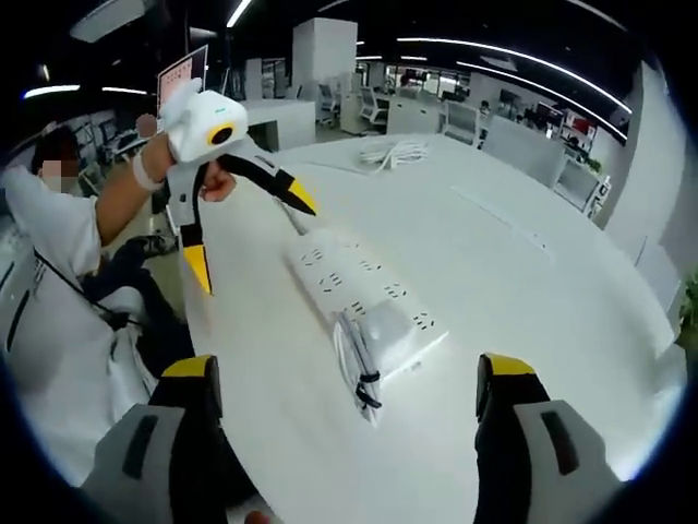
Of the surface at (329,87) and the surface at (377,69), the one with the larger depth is the surface at (377,69).
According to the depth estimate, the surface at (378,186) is 48.1 cm from the camera.
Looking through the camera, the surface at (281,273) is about 29.0 cm away.
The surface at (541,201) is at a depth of 53.5 cm.
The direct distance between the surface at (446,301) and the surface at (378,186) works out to 30.9 cm.
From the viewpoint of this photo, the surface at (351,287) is 24.3 cm away.
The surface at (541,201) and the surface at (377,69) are 502.6 cm apart.
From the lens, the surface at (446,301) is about 26.5 cm away.
